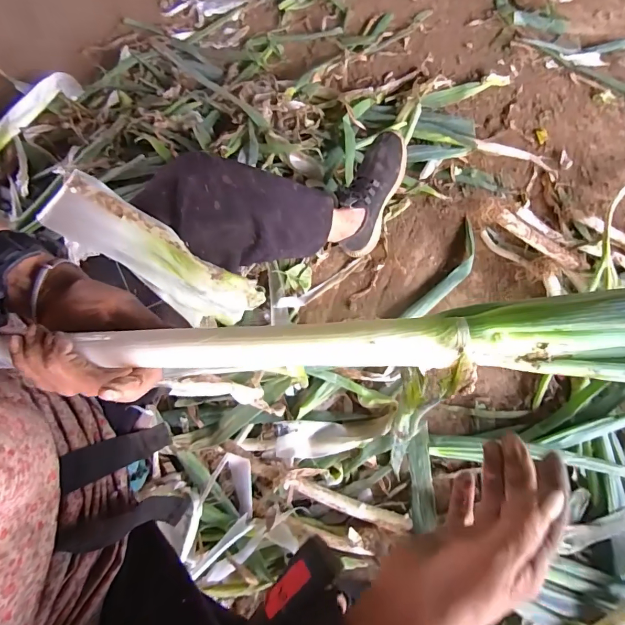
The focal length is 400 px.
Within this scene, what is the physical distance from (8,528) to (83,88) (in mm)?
1043

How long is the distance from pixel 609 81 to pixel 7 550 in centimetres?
142.3

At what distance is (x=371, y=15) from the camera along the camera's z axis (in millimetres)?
1078

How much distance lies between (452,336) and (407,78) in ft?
3.152

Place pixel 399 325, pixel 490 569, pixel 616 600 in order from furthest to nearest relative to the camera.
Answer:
pixel 616 600, pixel 399 325, pixel 490 569

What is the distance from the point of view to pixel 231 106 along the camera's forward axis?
898 mm

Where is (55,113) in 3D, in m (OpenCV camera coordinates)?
(-0.618, -0.478, 0.959)

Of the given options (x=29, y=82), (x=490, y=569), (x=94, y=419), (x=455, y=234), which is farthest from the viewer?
(x=29, y=82)

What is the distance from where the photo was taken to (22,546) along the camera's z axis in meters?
0.262

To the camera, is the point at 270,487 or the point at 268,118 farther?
the point at 268,118

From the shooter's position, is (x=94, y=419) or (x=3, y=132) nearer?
(x=94, y=419)

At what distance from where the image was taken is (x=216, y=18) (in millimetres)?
1069

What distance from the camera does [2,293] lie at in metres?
0.305

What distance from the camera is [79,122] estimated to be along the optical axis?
3.055 ft

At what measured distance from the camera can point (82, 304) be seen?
29.0cm

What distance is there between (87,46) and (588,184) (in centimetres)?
129.7

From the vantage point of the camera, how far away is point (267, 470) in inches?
26.61

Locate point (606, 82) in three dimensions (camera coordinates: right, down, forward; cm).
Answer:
(74.6, -58.4, 101.1)

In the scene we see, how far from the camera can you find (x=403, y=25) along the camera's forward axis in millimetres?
1066

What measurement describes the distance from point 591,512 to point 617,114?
924 millimetres

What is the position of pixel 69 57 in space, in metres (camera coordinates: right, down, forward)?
(-0.639, -0.671, 1.052)

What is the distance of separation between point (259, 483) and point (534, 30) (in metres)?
1.295
